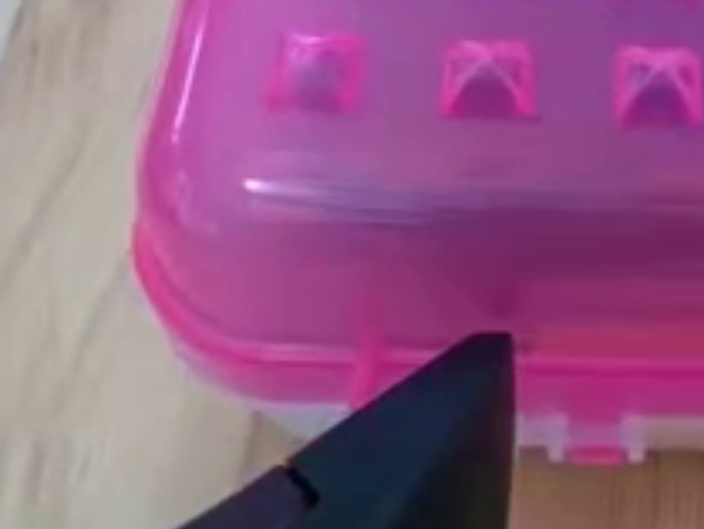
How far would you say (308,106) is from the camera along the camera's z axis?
0.11 meters

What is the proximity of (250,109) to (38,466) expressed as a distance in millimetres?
76

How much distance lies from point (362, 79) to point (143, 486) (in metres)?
0.07

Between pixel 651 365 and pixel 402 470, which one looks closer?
pixel 402 470

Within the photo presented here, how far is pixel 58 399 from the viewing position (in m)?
0.17

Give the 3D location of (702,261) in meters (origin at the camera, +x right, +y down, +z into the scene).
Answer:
(0.034, 0.000, 0.102)

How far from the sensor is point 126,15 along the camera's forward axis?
0.20 meters

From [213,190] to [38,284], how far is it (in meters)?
0.08

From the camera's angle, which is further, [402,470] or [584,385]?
[584,385]

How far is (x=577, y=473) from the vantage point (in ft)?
0.50

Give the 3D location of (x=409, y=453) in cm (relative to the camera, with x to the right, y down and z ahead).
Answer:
(0.4, 1.3, 7.9)

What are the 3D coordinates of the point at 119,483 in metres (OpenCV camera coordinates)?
(-0.030, 0.029, 0.159)

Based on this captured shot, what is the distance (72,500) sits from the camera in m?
0.16

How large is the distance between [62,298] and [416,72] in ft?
0.28

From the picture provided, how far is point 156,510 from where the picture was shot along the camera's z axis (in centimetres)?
15.5

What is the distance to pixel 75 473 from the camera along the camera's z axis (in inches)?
6.39

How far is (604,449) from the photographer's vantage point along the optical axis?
11.7 centimetres

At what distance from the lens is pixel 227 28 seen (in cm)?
11.4

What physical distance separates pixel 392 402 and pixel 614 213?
0.094 feet
